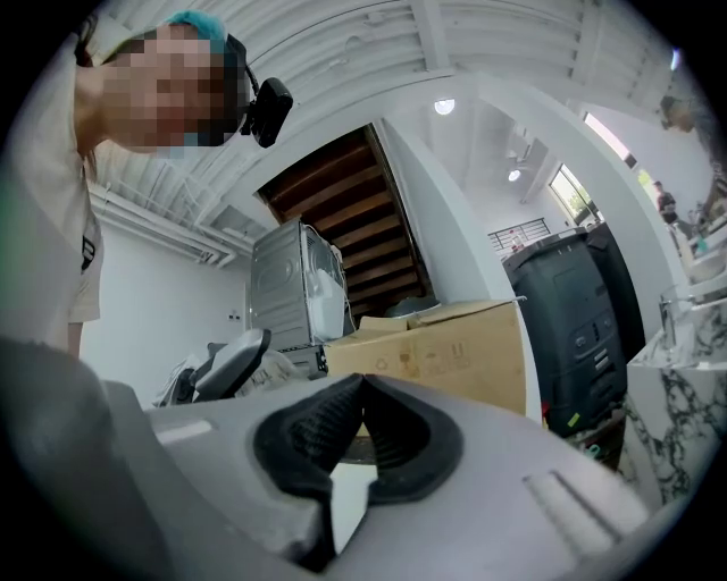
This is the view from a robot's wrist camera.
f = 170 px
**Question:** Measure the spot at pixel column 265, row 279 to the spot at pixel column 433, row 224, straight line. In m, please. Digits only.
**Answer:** 1.185

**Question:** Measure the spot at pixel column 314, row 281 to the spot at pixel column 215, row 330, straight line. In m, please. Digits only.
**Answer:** 1.993

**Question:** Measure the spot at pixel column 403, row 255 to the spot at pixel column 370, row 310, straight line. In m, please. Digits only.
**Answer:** 0.959

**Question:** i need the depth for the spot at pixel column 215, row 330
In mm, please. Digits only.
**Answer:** 1852

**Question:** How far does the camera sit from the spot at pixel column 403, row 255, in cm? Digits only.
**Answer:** 211.2

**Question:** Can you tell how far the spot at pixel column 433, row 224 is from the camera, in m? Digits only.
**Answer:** 1.084

